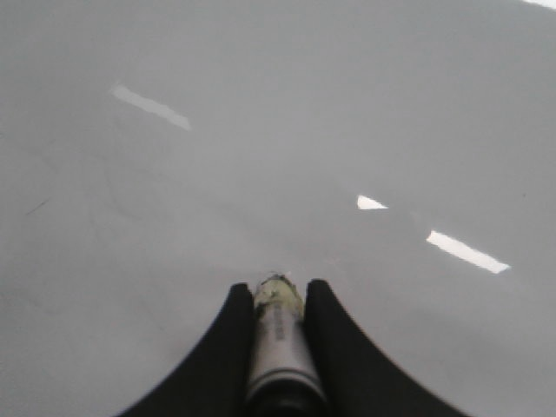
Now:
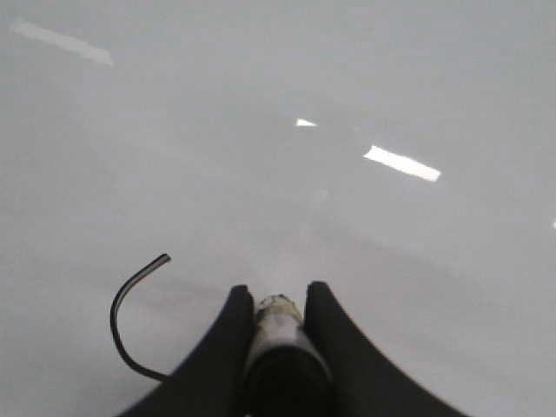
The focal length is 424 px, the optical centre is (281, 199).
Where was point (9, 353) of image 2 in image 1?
[114, 355]
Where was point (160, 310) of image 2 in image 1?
hidden
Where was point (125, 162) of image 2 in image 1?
[255, 183]
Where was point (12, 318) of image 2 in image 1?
[125, 320]
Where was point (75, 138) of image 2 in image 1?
[214, 158]
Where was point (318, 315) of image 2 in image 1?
on the gripper
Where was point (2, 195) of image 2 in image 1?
[140, 203]
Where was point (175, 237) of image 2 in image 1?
[291, 259]
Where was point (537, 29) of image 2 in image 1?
out of view
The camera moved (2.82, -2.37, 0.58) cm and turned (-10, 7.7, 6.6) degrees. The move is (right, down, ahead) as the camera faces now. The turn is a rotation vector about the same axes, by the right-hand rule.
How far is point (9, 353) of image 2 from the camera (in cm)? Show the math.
Match in image 1: (114, 355)
Lens distortion: small
With the camera's turn undone = (114, 355) rotated by (10, -7.7, -6.6) degrees = (71, 303)
Shift in x = 71 − 9 = 62 px
Pixels from centre = 71 − 281 = -210 px
Depth = (focal length × move right − pixels from centre × move ahead) ÷ shift = (424 × 2.82 − (-210) × 0.58) ÷ 62 = (1195.68 − (-121.8)) ÷ 62 = 1317.48 ÷ 62 = 21.2 cm
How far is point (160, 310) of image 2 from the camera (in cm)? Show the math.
Match in image 1: hidden, so can't triangulate
Depth by eye ≈ 20.3 cm
